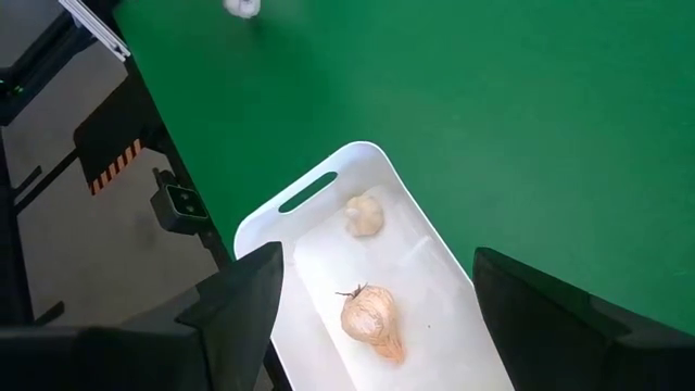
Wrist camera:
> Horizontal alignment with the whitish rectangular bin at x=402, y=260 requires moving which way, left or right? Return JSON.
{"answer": "right"}
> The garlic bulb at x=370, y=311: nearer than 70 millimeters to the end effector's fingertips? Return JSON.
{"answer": false}
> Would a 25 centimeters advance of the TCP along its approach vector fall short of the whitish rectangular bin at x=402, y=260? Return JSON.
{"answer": false}
